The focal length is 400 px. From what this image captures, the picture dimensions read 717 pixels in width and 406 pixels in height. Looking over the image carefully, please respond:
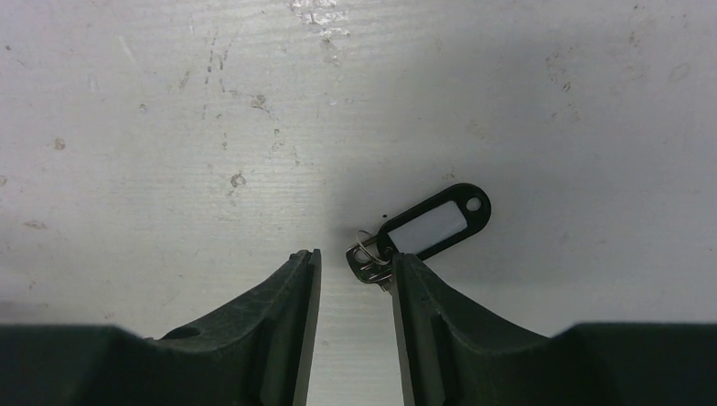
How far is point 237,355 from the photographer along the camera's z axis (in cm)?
5.6

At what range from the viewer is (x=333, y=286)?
0.586 feet

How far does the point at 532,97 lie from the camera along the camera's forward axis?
14.2cm

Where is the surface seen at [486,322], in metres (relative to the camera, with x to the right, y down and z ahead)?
(0.025, 0.024, 0.078)

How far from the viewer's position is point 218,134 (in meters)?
0.160

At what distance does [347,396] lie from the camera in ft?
0.660

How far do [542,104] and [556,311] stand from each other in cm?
9.1

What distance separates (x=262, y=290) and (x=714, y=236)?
0.173 m

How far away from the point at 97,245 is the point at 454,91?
173 mm

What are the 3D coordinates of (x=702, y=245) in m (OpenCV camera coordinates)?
(0.138, 0.017, 0.155)

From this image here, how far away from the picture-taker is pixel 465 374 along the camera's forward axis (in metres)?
0.050

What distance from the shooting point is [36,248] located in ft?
0.619

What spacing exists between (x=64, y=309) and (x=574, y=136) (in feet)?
0.816

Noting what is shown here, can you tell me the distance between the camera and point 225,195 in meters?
0.169

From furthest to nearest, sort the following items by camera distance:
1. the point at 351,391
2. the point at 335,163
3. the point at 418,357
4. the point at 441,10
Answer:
1. the point at 351,391
2. the point at 335,163
3. the point at 441,10
4. the point at 418,357

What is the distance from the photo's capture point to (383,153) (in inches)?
6.11

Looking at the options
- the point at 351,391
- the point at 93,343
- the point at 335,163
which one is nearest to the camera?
the point at 93,343

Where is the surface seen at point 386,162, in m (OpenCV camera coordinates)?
(0.011, -0.016, 0.156)

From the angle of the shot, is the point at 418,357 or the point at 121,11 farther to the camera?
the point at 121,11

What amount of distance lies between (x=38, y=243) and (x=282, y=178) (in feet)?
0.414

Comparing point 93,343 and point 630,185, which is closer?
point 93,343

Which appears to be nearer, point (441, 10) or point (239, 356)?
point (239, 356)

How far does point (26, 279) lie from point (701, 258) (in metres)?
0.307
